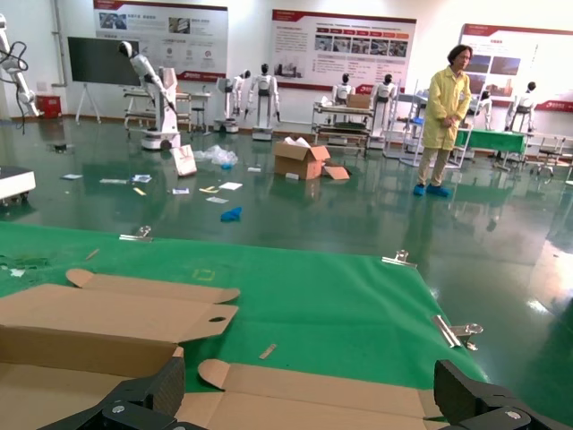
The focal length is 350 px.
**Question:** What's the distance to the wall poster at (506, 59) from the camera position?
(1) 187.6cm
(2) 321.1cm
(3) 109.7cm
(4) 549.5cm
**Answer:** 4

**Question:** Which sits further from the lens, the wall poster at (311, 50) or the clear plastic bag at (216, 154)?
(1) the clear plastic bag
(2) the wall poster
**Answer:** 2

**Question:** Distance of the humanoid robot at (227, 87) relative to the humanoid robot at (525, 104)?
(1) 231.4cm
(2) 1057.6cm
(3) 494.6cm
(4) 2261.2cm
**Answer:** 3

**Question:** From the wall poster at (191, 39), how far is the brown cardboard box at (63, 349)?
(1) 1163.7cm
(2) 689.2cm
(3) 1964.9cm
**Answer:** 2

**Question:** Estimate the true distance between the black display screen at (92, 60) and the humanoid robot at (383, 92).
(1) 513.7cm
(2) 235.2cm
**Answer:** 1

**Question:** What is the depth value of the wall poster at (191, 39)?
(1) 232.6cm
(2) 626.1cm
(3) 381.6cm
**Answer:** 2

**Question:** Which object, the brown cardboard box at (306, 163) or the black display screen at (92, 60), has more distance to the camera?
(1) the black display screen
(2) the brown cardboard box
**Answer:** 1

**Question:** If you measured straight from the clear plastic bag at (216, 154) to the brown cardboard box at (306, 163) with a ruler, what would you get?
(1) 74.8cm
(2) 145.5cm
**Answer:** 2

